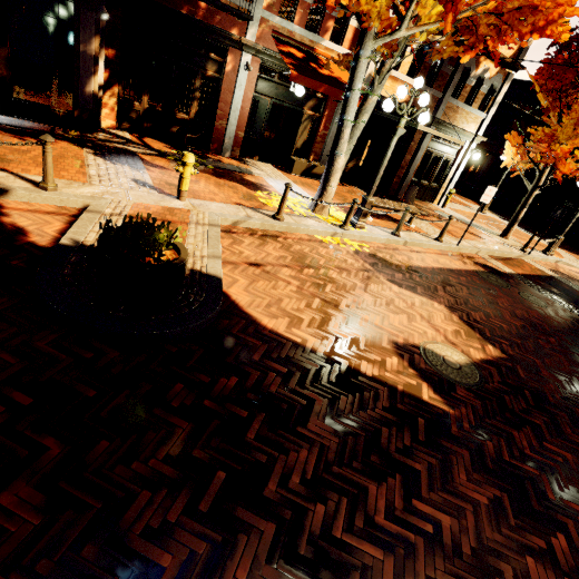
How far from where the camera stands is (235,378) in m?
3.85

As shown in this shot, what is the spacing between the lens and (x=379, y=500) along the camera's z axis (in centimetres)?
313

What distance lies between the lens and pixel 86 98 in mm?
9202

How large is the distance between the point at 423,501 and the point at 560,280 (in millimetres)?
13209

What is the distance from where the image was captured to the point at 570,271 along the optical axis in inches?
595

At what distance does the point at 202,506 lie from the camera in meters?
2.62

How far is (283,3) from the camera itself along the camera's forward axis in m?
11.1

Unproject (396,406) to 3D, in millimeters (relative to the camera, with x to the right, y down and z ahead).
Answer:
(1301, 1432, 4293)

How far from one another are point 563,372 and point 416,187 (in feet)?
35.5

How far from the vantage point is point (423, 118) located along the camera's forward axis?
817cm

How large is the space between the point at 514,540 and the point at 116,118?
12790mm

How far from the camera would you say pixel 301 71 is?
34.7 ft

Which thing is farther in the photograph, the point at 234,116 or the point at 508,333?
the point at 234,116

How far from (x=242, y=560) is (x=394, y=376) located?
3052mm

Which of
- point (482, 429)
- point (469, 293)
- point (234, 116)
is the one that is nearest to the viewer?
point (482, 429)

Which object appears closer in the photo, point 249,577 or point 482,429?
point 249,577

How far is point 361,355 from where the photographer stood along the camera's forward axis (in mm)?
4982

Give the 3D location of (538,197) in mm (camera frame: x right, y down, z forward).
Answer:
(23140, -8472, 33860)

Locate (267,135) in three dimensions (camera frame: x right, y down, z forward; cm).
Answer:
(-87, -607, 1430)

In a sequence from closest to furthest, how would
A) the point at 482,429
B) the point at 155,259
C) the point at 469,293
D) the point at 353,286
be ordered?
the point at 155,259 → the point at 482,429 → the point at 353,286 → the point at 469,293

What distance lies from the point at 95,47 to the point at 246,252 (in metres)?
6.71

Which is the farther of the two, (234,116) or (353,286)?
(234,116)

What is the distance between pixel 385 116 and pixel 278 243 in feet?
27.8
